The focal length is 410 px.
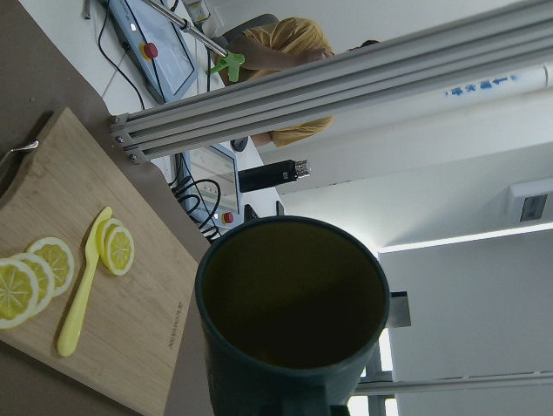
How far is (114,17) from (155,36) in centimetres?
13.4

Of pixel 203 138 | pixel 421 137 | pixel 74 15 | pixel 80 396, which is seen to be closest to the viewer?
pixel 80 396

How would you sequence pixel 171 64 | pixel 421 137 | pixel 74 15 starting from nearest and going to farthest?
pixel 74 15, pixel 171 64, pixel 421 137

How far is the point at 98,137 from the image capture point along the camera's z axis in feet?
1.680

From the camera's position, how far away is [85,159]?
465 millimetres

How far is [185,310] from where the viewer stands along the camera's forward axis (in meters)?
0.618

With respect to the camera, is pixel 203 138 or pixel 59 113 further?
pixel 203 138

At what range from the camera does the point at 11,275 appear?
0.341 meters

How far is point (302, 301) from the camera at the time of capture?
0.669ft

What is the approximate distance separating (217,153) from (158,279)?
22.19 inches

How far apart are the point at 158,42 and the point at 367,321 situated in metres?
0.868

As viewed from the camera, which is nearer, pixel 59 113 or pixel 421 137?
pixel 59 113

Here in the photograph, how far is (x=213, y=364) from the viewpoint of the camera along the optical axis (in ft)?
0.480

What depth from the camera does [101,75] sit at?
2.336ft

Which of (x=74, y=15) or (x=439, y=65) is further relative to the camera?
(x=74, y=15)

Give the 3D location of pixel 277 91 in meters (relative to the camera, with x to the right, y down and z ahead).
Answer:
(0.001, -0.136, 0.471)

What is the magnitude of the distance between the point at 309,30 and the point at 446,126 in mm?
1258

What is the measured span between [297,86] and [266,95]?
0.039 metres

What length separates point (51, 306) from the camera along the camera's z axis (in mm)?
385

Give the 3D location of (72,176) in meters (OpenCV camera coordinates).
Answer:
(-0.221, -0.034, 0.440)

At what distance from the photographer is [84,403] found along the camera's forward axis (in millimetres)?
425

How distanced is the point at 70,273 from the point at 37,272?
45 millimetres

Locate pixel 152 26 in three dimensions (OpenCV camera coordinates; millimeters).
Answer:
(-265, -389, 871)
